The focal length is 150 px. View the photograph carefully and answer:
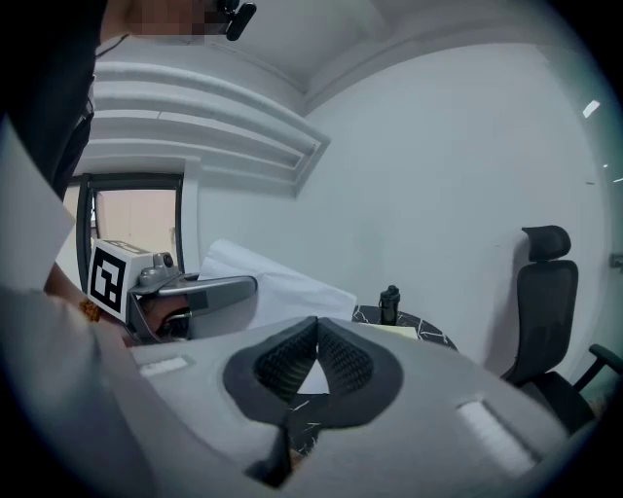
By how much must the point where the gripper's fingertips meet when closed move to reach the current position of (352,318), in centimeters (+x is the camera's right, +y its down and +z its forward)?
(22.6, 34.2, 64.7)

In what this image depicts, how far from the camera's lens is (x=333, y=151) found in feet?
3.835

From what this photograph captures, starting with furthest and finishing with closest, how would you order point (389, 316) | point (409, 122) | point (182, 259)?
point (182, 259) → point (409, 122) → point (389, 316)

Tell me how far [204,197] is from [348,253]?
122.1cm

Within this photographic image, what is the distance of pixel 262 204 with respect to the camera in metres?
1.327

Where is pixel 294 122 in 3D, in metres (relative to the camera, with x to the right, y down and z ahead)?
(-0.138, -0.931, 0.906)

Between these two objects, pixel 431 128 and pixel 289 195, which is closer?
pixel 431 128

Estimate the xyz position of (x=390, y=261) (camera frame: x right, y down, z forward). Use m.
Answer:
(0.521, 0.096, 0.922)

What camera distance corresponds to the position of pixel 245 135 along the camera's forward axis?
1050 millimetres

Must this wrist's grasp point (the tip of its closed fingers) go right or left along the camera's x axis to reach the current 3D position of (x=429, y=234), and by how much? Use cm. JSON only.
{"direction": "right", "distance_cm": 69.6}

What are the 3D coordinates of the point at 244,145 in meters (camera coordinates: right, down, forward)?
(-0.628, -0.937, 1.138)

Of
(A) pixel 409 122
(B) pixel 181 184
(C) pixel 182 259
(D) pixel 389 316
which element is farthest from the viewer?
(B) pixel 181 184

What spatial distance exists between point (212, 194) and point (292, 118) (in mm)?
842

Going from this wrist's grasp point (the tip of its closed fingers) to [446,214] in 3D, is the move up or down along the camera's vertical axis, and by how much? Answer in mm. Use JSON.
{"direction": "up", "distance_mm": 237}

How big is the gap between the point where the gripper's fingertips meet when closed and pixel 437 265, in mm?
959

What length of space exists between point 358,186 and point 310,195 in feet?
1.725

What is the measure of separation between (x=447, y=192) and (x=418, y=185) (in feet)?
0.587

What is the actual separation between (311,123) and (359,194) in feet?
3.370

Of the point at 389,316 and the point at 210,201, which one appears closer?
the point at 389,316

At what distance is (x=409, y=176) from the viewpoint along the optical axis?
2.576 ft

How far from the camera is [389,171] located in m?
0.869

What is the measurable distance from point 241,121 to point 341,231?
1150 millimetres

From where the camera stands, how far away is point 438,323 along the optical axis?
69.5cm

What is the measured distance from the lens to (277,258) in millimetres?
1431

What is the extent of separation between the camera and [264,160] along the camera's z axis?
1.315 m

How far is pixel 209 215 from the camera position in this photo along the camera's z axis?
100.8 centimetres
